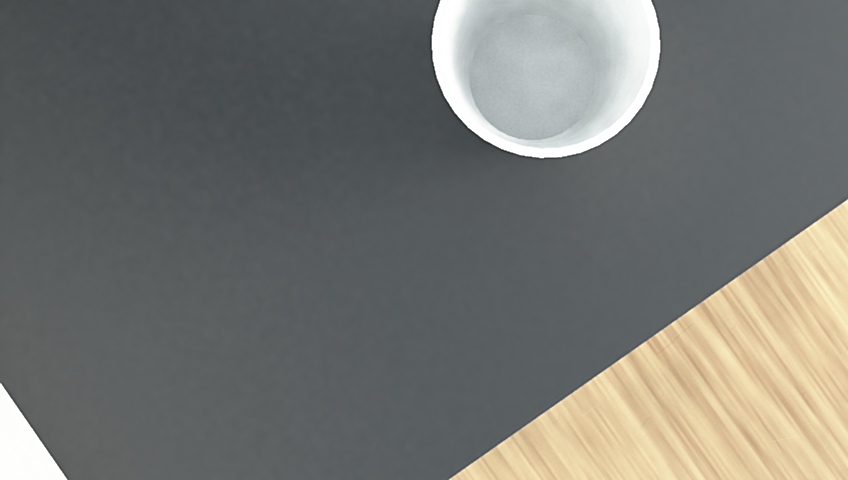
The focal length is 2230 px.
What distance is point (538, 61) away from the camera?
0.889m

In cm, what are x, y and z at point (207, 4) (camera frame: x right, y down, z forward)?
(-8.7, -9.5, 89.4)

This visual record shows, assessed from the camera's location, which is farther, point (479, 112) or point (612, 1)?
point (479, 112)

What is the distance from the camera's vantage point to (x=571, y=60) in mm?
889

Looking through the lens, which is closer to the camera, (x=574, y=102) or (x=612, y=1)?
(x=612, y=1)

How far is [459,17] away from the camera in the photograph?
82.1 cm

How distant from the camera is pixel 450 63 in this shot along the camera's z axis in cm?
81.7

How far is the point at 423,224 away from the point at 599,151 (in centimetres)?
7.6

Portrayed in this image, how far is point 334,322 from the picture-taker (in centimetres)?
88.9

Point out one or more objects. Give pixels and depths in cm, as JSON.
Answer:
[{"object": "cup", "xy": [546, 69], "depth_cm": 88.9}]

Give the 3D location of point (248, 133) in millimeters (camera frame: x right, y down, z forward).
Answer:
(-70, -43, 892)

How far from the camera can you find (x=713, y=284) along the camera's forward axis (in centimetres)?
88.9

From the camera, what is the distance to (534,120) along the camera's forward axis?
0.888 metres

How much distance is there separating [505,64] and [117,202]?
0.540ft

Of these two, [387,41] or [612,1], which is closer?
[612,1]

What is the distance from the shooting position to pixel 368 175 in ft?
2.924

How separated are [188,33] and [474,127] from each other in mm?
162

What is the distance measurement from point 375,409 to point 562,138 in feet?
0.437
